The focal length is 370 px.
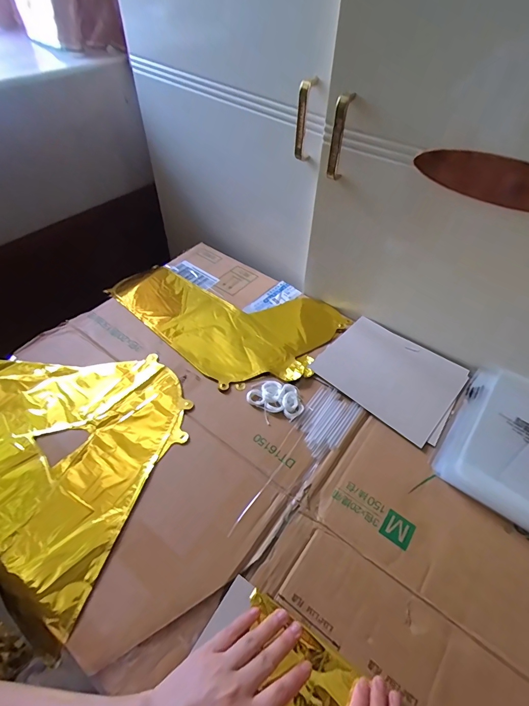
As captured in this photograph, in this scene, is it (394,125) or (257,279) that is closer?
(394,125)

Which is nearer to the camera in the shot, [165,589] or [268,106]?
[165,589]

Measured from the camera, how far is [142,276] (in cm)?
75.0

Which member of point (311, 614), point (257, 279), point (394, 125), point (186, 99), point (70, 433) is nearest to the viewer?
point (311, 614)

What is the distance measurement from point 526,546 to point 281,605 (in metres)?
0.291

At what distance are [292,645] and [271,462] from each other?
18.8cm

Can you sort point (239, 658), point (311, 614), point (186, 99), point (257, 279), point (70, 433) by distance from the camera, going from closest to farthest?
point (239, 658)
point (311, 614)
point (70, 433)
point (257, 279)
point (186, 99)

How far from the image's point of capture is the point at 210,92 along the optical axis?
101.1cm

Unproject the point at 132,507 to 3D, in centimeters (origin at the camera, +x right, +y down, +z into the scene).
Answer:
(-15.8, 18.4, 43.8)

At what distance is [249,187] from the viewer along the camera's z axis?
4.352ft

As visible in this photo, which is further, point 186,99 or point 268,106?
point 268,106

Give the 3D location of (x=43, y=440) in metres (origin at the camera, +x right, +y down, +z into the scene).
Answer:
(-0.299, 0.119, 0.496)

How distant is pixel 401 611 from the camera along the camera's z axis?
0.378 metres

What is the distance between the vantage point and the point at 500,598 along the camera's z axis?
387 millimetres

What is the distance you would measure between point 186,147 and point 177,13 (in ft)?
0.939

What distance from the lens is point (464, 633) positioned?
36.7 cm

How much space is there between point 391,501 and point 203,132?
1.077 meters

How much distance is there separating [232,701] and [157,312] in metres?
0.528

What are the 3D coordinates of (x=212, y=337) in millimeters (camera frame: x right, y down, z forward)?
(-87, -26, 613)

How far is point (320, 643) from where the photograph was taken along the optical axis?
36.3cm

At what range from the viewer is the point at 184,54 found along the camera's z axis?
97.0 centimetres

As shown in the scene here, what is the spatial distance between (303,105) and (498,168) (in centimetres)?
26.3

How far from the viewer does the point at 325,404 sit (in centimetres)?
53.4
